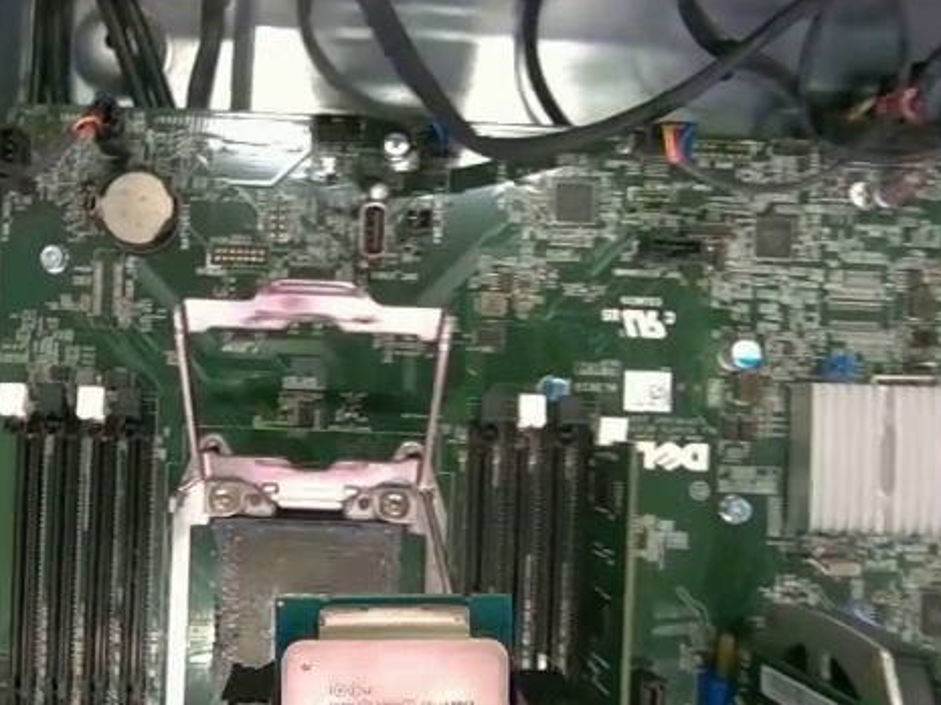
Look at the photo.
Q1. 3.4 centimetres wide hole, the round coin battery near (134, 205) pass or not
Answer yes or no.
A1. yes

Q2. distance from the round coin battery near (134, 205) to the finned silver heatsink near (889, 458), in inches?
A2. 8.8 inches

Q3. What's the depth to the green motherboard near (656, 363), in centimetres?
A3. 23.1 centimetres

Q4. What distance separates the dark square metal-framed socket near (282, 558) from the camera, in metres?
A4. 0.223 metres

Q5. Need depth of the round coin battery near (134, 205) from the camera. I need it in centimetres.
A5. 22.3 centimetres

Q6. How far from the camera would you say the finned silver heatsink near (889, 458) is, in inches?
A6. 8.7 inches

